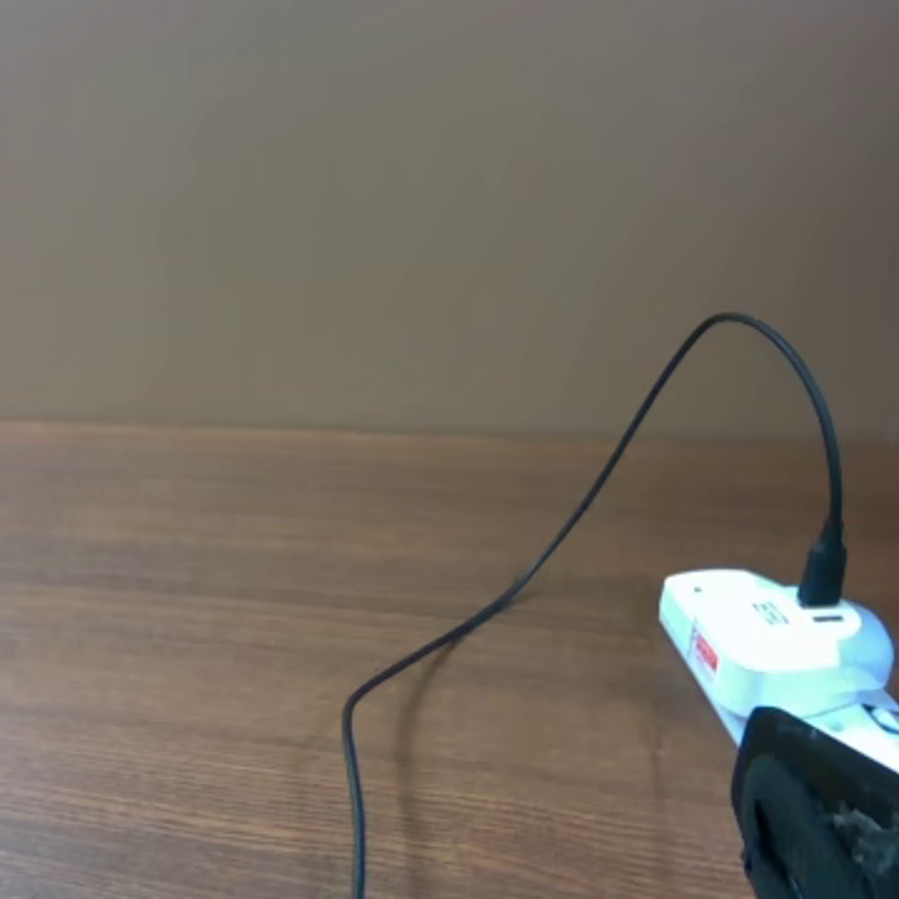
**Question:** Suppose you drive the end effector forward by 400mm. Would you still come up short of the socket at [782, 655]? (yes/no)
**Answer:** no

**Question:** how much do we shift the wrist sideways to center the fingers on the socket at [782, 655]
Answer in millimetres.
**Answer:** The horizontal offset in the image from the tool tip to the socket at [782, 655] is 163mm right.

